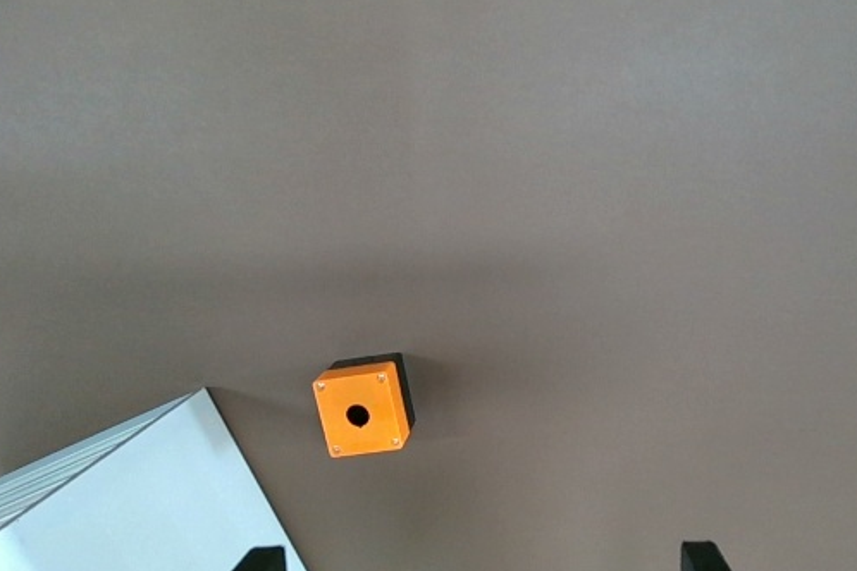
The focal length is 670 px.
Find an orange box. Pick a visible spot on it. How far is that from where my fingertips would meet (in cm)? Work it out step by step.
Where the fingertips would meet: at (484, 553), depth ≈ 16.4 cm
Orange box: at (362, 394), depth ≈ 61.4 cm
Ahead = object depth − fingertip depth = 61.4 − 16.4 = 45.0 cm
Right of the fingertips ≈ -14.3 cm
Down from the fingertips ≈ 1.8 cm
Total distance = √(ahead² + right² + down²) = √(45.0² + (-14.3)² + 1.8²) = 47.3 cm
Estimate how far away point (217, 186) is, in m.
0.64
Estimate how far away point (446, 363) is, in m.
0.67
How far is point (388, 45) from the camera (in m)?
0.60
